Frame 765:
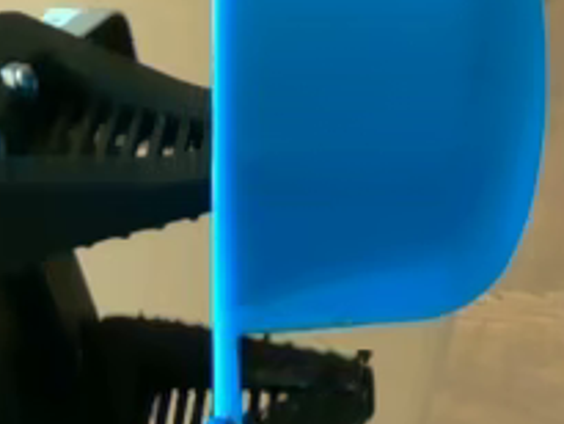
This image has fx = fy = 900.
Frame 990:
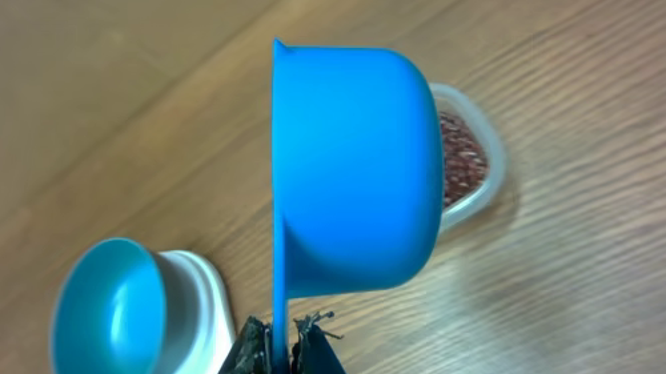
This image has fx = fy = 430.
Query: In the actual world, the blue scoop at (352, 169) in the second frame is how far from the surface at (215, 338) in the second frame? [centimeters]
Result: 40.0 centimeters.
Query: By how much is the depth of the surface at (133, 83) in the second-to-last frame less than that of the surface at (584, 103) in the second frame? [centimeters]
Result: 20.3 centimeters.
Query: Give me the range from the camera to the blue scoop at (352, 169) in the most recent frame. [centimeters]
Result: 9.2 centimeters.
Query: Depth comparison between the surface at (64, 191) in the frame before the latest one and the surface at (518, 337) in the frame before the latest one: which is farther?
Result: The surface at (518, 337) in the frame before the latest one.
